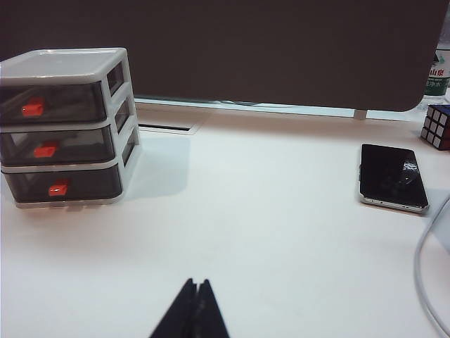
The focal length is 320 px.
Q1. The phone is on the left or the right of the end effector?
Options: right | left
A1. right

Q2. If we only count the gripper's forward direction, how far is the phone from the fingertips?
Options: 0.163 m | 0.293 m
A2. 0.293 m

